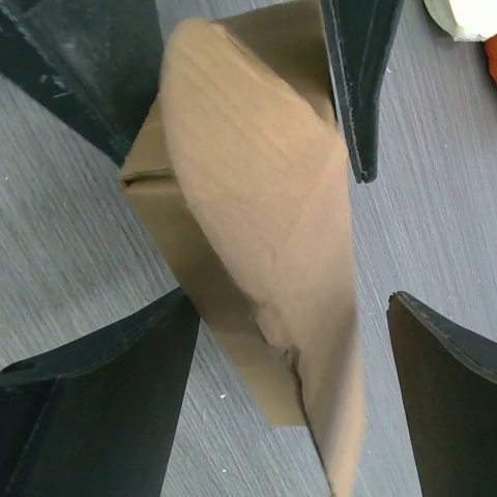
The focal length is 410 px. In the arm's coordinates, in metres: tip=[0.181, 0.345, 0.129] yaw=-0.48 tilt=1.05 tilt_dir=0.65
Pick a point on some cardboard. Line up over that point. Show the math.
Cardboard: pixel (198, 185)
Where the gripper would land: (180, 281)
Error right in the picture ≈ -0.056 m (as if seen from straight overhead; perspective puts the point's pixel right of the landing spot)
Error up in the picture ≈ 0.028 m
Picture right, in the arm's axes = (cos(yaw), sin(yaw)) = (cos(-0.48), sin(-0.48)) = (0.887, -0.462)
Picture up, in the arm's axes = (-sin(yaw), cos(yaw)) = (0.462, 0.887)
Move = error right × picture right + error up × picture up = -0.056 × (0.887, -0.462) + 0.028 × (0.462, 0.887) = (-0.037, 0.051) m
Target = tip + move = (0.181, 0.345) + (-0.037, 0.051) = (0.144, 0.396) m
Distance to move = √((-0.037)² + 0.051²) = 0.063 m
Lined up already (within 0.02 m)? 0.063 ≥ 0.02, so no
